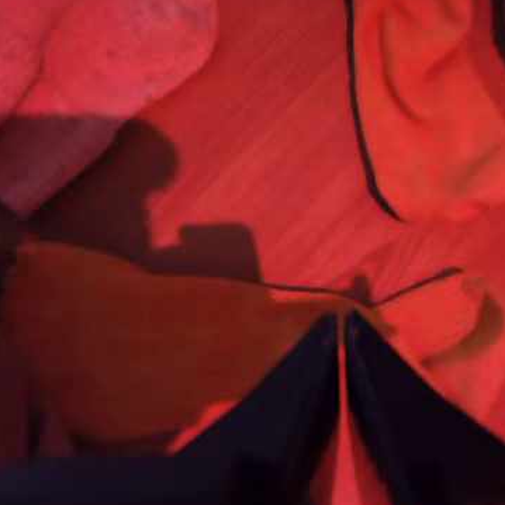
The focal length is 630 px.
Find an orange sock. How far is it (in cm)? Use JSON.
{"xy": [439, 141], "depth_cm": 29.3}
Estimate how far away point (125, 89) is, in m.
0.280
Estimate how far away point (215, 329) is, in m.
0.250
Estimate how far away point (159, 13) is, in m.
0.280
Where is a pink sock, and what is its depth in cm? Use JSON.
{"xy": [26, 78], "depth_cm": 25.5}
